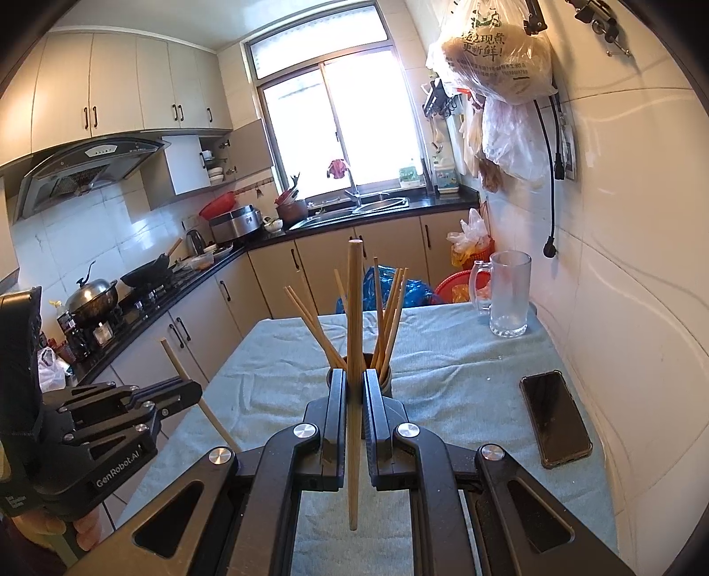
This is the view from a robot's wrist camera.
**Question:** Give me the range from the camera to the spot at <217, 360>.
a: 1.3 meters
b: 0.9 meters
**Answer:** a: 1.3 meters

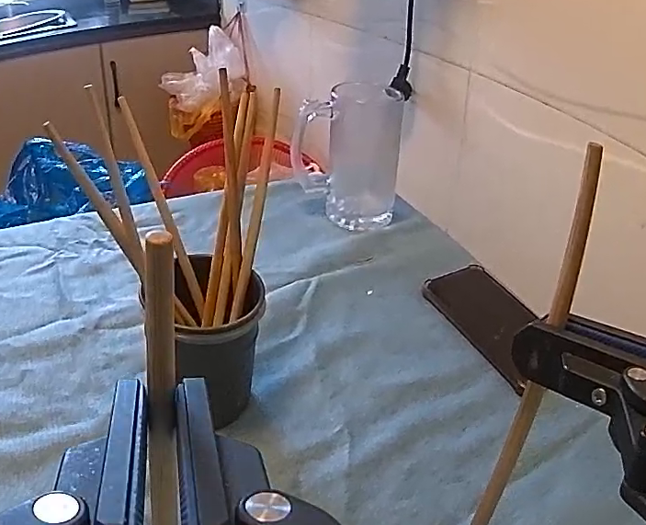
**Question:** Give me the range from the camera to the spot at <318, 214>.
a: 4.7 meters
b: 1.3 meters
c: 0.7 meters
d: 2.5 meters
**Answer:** c: 0.7 meters

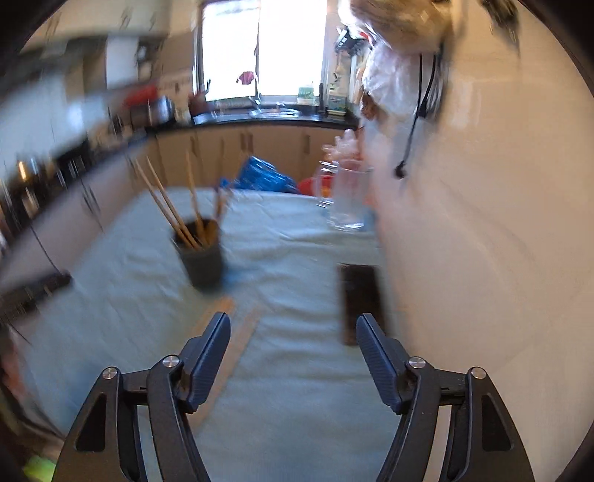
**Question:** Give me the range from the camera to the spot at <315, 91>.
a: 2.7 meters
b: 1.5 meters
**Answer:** b: 1.5 meters

